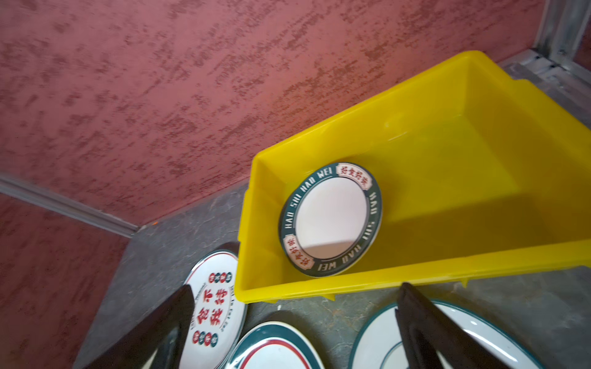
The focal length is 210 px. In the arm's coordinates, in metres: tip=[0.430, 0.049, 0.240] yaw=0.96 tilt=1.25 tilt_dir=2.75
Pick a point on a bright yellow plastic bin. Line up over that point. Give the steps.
Bright yellow plastic bin: at (448, 111)
Where the gripper would land: (392, 339)
Gap right in the image ~ 0.170 m
Gap up in the image ~ 0.258 m
Image right, in the arm's axes = (cos(yaw), sin(yaw)) = (cos(0.96), sin(0.96)) = (0.574, 0.819)
Image up, in the arm's axes = (-sin(yaw), cos(yaw)) = (-0.819, 0.574)
Move = gap right * image right + gap up * image up = 0.170 * (0.574, 0.819) + 0.258 * (-0.819, 0.574) = (-0.114, 0.287) m
Goal = tip + move = (0.430, 0.049) + (-0.114, 0.287) = (0.316, 0.336) m
Length of the move = sqrt((-0.114)**2 + 0.287**2) = 0.309 m
Already lined up (within 0.02 m)? 0.309 >= 0.02, so no
